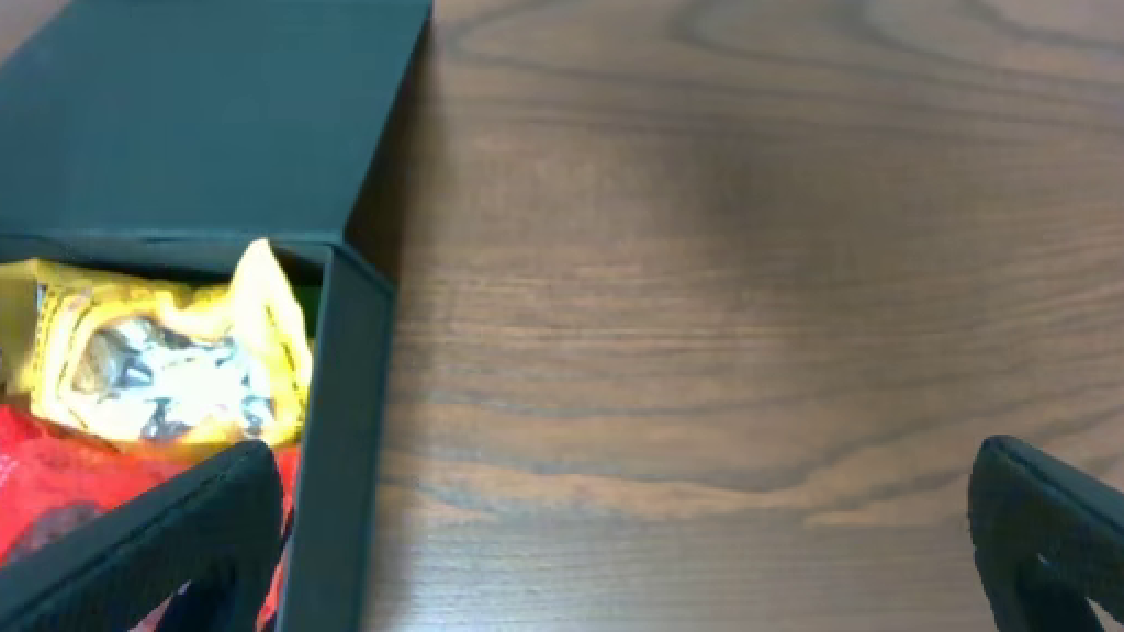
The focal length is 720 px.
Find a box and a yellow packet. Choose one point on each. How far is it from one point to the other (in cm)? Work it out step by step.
Box: at (165, 139), depth ~ 31.1 cm
Yellow packet: at (161, 365), depth ~ 28.5 cm
Difference across the image ~ 9.6 cm
Depth difference = 31.1 - 28.5 = 2.6 cm
Total distance = sqrt(difference across the image**2 + depth difference**2) = sqrt(9.6**2 + 2.6**2) = 9.9 cm
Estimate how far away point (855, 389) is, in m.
0.341
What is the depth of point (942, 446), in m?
0.333
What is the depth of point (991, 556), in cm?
8.8
